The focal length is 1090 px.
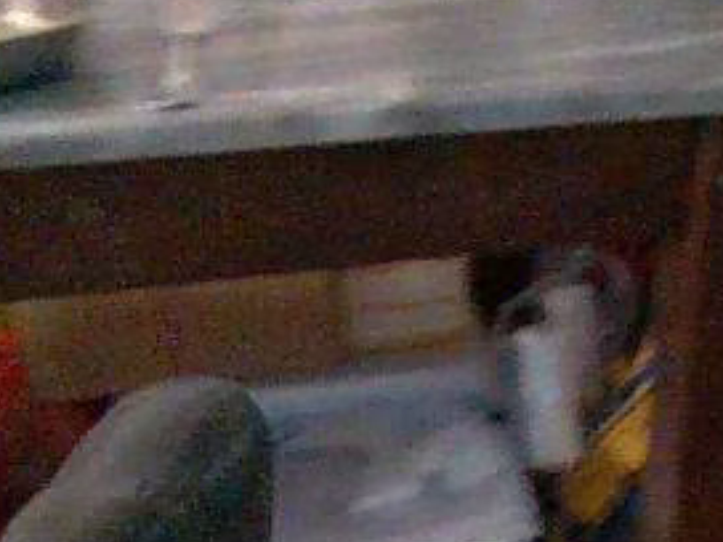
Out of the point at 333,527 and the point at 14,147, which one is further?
the point at 333,527

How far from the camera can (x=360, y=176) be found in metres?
0.553

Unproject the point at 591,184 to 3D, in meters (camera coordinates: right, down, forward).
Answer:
(0.122, -0.046, 0.571)

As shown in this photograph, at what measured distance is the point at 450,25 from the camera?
658mm

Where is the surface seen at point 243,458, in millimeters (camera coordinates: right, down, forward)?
(-10, 16, 95)

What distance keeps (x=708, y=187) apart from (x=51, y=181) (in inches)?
13.11

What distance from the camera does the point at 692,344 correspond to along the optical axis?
2.078 feet

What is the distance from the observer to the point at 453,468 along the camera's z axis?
39.70 inches

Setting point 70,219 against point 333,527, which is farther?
point 333,527

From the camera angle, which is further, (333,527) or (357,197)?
(333,527)

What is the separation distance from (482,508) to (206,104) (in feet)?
1.810

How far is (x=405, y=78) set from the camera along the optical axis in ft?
1.832

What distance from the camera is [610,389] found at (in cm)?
107.8

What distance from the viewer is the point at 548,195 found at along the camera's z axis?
22.48 inches

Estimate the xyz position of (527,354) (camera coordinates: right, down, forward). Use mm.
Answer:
(170, 85, 1100)

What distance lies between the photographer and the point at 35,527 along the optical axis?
7.7 cm

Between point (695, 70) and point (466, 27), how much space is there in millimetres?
152

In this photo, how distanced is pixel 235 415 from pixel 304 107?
0.432 meters

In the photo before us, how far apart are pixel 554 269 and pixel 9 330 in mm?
570

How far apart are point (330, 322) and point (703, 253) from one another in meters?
0.585

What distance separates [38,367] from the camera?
1090 millimetres
